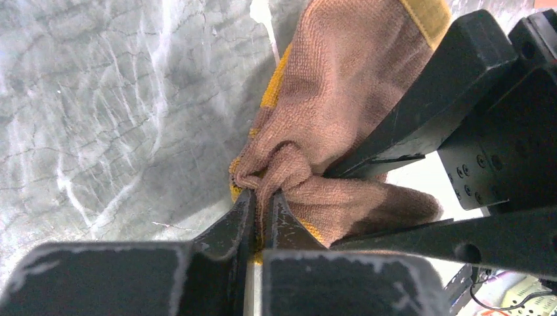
end effector lateral offset to the brown towel seen at (341, 85) (mm; positive means right): 38
fingertip plane to the brown towel seen at (341, 85) (mm): 39
